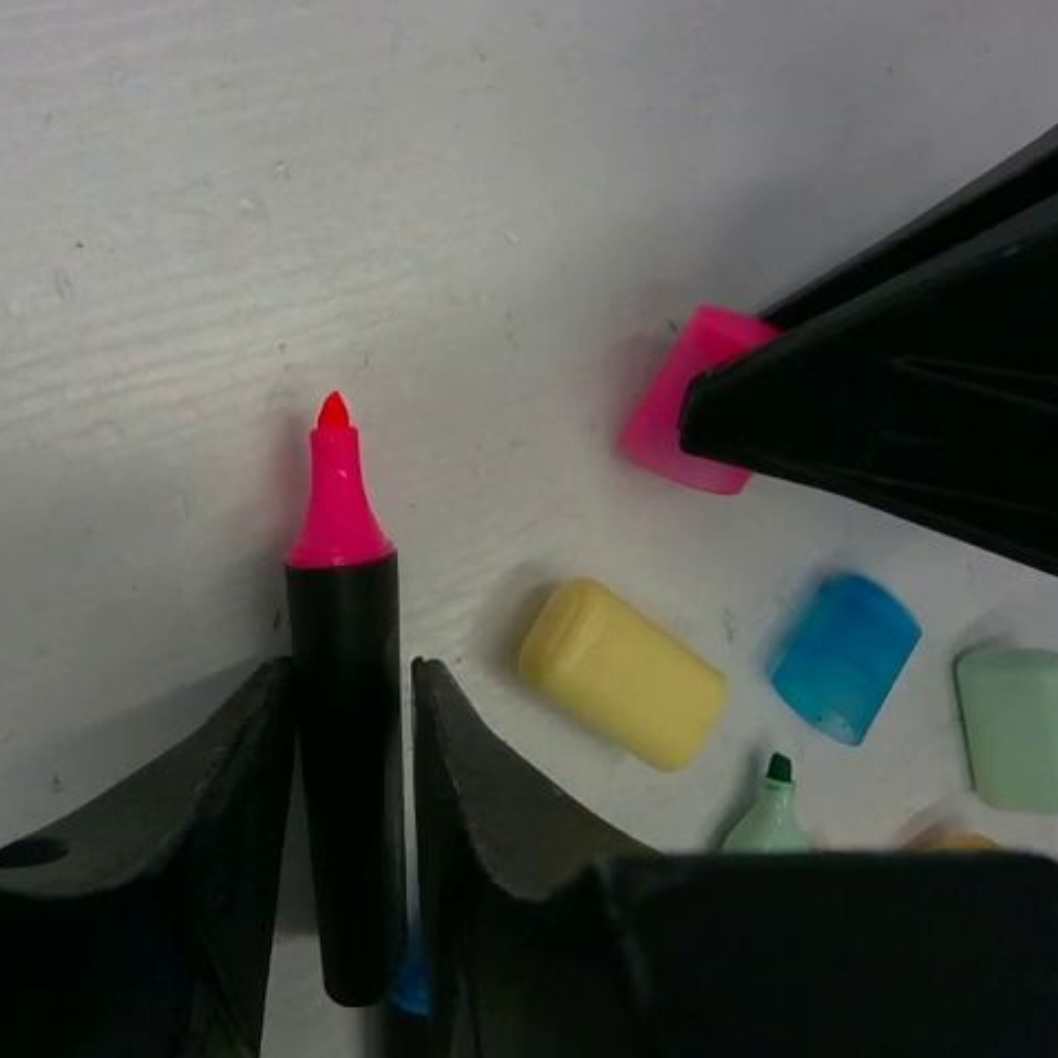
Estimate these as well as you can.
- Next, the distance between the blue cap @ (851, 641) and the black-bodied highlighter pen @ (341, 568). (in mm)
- 122 millimeters
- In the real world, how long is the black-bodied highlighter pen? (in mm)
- I make the black-bodied highlighter pen about 102 millimeters.
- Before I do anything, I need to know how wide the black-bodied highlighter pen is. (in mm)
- roughly 17 millimeters
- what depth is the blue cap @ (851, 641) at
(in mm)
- The depth is 187 millimeters.
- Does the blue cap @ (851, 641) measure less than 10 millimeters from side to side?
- No
